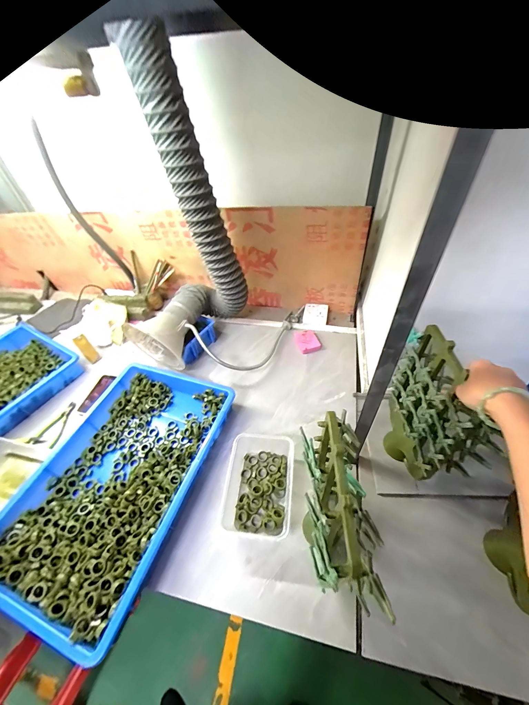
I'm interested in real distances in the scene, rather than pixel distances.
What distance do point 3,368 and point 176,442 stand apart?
27.17 inches

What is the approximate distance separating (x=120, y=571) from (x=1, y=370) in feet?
2.630

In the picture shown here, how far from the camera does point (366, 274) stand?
1000 mm

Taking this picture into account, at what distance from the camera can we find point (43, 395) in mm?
877

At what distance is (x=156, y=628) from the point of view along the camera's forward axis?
1.032 m

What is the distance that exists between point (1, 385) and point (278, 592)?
100.9 centimetres

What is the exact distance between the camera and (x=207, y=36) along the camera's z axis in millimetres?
681

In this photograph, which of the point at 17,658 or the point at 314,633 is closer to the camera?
the point at 314,633

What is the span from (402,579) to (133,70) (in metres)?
1.147

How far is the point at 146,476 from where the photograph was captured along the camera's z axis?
2.204ft

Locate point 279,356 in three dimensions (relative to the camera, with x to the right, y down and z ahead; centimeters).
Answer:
(5.2, 1.4, 95.1)

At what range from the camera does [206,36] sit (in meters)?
0.681

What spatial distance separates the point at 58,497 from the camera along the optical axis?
678mm

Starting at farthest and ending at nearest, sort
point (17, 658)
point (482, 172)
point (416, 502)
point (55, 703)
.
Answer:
point (55, 703), point (17, 658), point (416, 502), point (482, 172)

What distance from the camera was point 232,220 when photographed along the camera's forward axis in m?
0.906

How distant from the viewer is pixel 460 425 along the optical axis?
42.6 centimetres

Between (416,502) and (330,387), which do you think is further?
(330,387)

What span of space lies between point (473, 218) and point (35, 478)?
1.115 metres

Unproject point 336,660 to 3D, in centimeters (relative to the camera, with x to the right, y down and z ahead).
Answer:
(25.8, 111.1, 99.7)

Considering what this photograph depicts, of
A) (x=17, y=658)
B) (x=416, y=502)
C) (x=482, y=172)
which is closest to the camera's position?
(x=482, y=172)

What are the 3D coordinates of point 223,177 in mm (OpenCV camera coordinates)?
(-131, -561, 885)

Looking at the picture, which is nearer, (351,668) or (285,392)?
(285,392)

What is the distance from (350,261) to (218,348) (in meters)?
0.546
